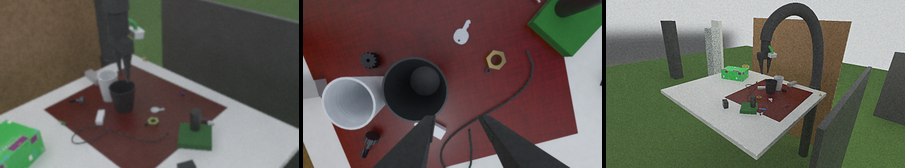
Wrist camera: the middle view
Q1. How far to go forward till I'm level with the gear?
A1. 5.2 inches.

Q2. How far to go forward till I'm level with the bolt?
A2. 4.8 inches.

Q3. How far to go forward till I'm level with the nut near x=489, y=70?
A3. 5.8 inches.

Q4. How far to go forward till I'm level with the cup near x=414, y=89?
A4. 5.8 inches.

Q5. How far to go forward till I'm level with the key?
A5. 5.9 inches.

